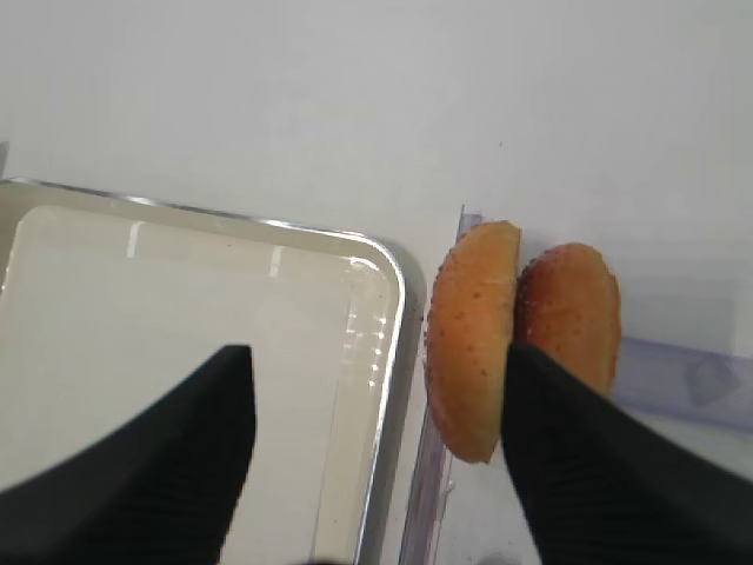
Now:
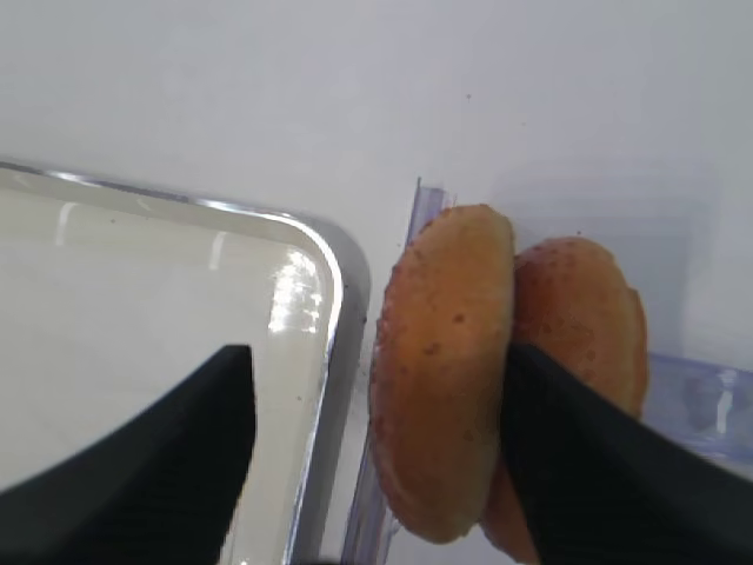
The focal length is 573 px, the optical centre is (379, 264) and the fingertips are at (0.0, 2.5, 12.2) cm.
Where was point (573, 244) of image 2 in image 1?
[570, 246]
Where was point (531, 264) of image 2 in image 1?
[541, 262]
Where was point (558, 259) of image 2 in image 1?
[558, 257]
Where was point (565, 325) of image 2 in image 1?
[562, 301]
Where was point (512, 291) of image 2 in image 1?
[514, 276]
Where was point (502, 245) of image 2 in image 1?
[510, 245]
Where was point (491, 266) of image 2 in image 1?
[500, 260]
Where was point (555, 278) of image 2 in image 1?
[556, 270]
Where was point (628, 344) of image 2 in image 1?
[606, 309]
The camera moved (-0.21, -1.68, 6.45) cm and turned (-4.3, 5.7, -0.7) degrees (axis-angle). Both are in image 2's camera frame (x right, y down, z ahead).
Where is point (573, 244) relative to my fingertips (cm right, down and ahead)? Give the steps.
Same point in image 1: (570, 246)
Lens distortion: small
With the camera's turn undone = (570, 246) rotated by (4.3, -5.7, 0.7) degrees = (510, 206)
Disparity in x = 510 - 573 = -63 px
Pixels from centre = 510 - 379 = 131 px
Depth = (focal length * move right - pixels from centre * move ahead) / disparity = (573 * (-0.21) - 131 * 6.45) / (-63) = (-120.33 - 844.95) / (-63) = -965.28 / (-63) = 15.3 cm
Right of the camera = (x - centre x) * depth / focal length = (573 - 379) * 15.3 / 573 = 5.2 cm
Down from the camera = (y - centre y) * depth / focal length = (244 - 264) * 15.3 / 573 = -0.5 cm
Offset = (right, down, depth) - fingertips = (5.2, -0.5, 15.3) - (0.0, 2.5, 12.2) = (5.2, -3.0, 3.1) cm
If I closed now, would that point be between the fingertips? no
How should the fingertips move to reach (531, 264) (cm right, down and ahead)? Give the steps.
Same point in image 1: (541, 262)
Lens distortion: small
With the camera's turn undone = (541, 262) rotated by (4.3, -5.7, 0.7) degrees = (482, 221)
Disparity in x = 482 - 531 = -49 px
Pixels from centre = 482 - 379 = 103 px
Depth = (focal length * move right - pixels from centre * move ahead) / disparity = (573 * (-0.21) - 103 * 6.45) / (-49) = (-120.33 - 664.35) / (-49) = -784.68 / (-49) = 16.0 cm
Right of the camera = (x - centre x) * depth / focal length = (531 - 379) * 16.0 / 573 = 4.2 cm
Down from the camera = (y - centre y) * depth / focal length = (264 - 264) * 16.0 / 573 = 0.0 cm
Offset = (right, down, depth) - fingertips = (4.2, 0.0, 16.0) - (0.0, 2.5, 12.2) = (4.2, -2.5, 3.8) cm
If I closed now, would that point be between the fingertips? no
